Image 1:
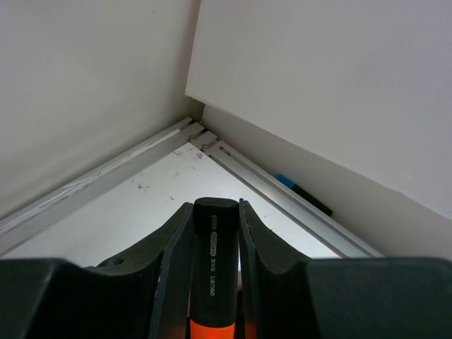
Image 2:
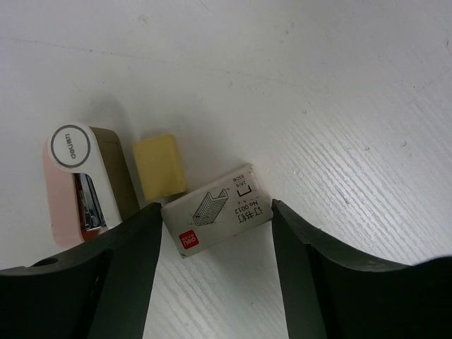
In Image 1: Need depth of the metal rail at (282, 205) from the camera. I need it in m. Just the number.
0.420

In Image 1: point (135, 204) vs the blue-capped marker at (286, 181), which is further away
blue-capped marker at (286, 181)

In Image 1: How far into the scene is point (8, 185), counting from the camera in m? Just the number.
0.300

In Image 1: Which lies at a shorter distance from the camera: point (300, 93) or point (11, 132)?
point (11, 132)

